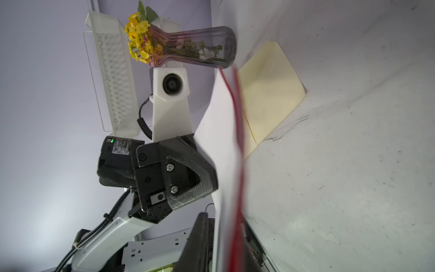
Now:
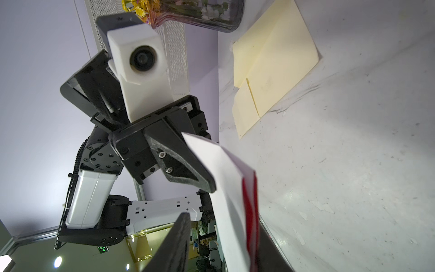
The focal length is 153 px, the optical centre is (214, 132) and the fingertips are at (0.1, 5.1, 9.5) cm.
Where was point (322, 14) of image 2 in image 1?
[303, 56]
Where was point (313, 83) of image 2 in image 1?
[303, 114]
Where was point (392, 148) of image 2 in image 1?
[382, 174]
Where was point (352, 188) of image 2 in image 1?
[353, 216]
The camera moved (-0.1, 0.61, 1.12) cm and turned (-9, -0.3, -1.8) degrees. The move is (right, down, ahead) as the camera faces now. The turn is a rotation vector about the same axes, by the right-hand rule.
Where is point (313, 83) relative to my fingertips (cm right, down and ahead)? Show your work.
Same point in image 1: (303, 114)
Lens distortion: small
With the camera's turn undone = (303, 114) rotated by (9, 0.3, 1.8) degrees = (308, 92)
Disparity in y = 92 - 83 = 9 px, too small to triangulate
Estimated depth ≈ 21.0 cm
Right of the camera ≈ 13.6 cm
Down from the camera ≈ -6.3 cm
Offset = (right, down, depth) - fingertips = (13.6, -6.3, 21.0) - (0.1, 5.1, 9.5) = (13.5, -11.4, 11.5) cm
Would closing now pinch that exact spot? no
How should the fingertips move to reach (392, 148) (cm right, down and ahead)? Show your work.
Same point in image 1: (382, 174)
Lens distortion: small
With the camera's turn undone = (382, 174) rotated by (9, 0.3, 1.8) degrees = (377, 154)
Disparity in x = 377 - 392 = -15 px
Pixels from centre = 377 - 214 = 163 px
Depth = (focal length * move right - pixels from centre * move ahead) / disparity = (153 * (-0.1) - 163 * 1.12) / (-15) = (-15.3 - 182.56) / (-15) = -197.86 / (-15) = 13.2 cm
Right of the camera = (x - centre x) * depth / focal length = (392 - 214) * 13.2 / 153 = 15.4 cm
Down from the camera = (y - centre y) * depth / focal length = (148 - 132) * 13.2 / 153 = 1.4 cm
Offset = (right, down, depth) - fingertips = (15.4, 1.4, 13.2) - (0.1, 5.1, 9.5) = (15.3, -3.7, 3.7) cm
Would closing now pinch that exact spot? no
